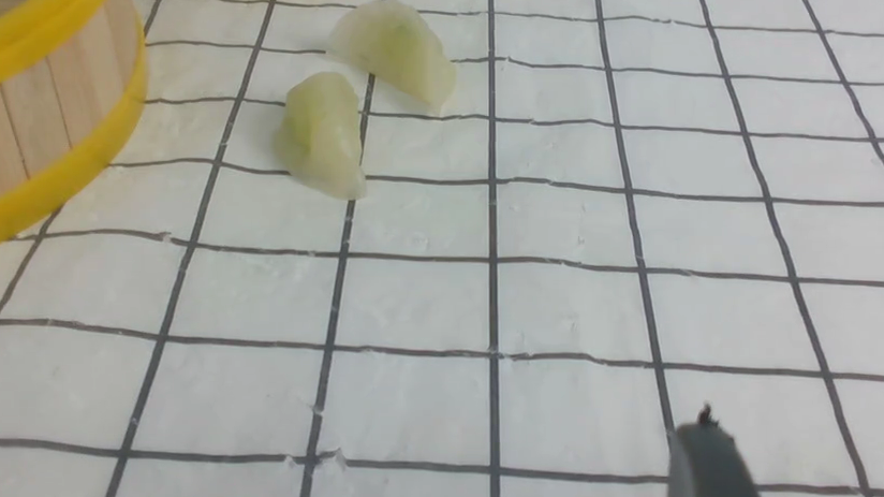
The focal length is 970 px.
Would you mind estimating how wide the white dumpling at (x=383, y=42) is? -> ~29 mm
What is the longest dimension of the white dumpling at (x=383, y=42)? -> ~50 mm
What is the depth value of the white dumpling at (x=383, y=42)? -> ~378 mm
